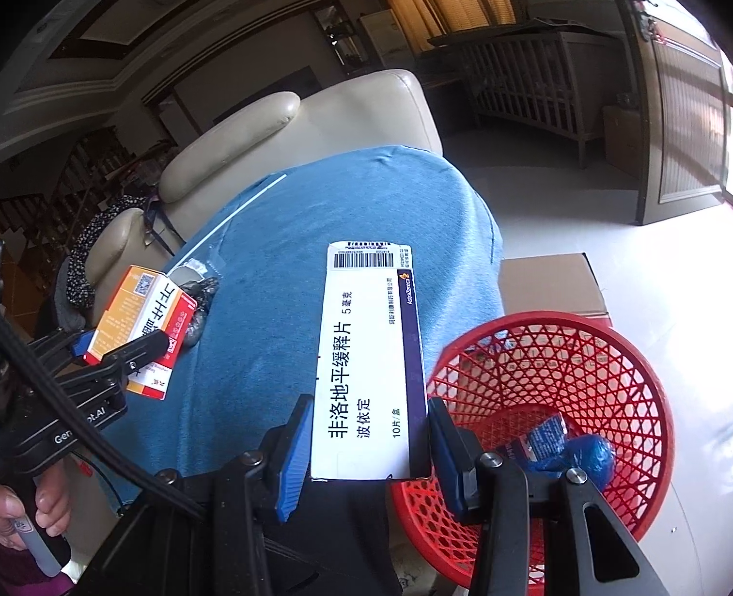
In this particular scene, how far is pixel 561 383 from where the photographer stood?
0.26 metres

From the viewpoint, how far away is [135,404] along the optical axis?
0.33 meters

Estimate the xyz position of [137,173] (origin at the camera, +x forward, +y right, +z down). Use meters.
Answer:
(2.449, -2.607, -1.505)

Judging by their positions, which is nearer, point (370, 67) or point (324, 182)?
point (324, 182)

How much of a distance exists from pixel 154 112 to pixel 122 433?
537.4cm

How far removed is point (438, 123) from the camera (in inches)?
89.53

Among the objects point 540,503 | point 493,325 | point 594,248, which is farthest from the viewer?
point 594,248

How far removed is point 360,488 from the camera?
0.22 m

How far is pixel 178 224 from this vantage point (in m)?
0.84

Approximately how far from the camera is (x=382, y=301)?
13.8cm

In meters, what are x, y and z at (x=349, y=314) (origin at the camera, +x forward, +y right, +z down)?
(0.134, -0.008, 0.007)

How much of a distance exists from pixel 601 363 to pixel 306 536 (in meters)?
0.30

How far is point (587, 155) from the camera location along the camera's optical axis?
4.160 ft

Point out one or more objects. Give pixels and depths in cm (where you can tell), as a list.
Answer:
- blue wrappers [561,447]: 22.8 cm
- white-and-purple medicine carton [370,360]: 12.0 cm
- red mesh plastic basket [581,350]

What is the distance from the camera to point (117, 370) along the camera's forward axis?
0.389 feet

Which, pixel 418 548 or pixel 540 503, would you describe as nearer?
pixel 540 503

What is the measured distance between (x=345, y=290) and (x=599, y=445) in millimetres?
271

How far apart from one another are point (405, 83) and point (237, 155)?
0.55 m
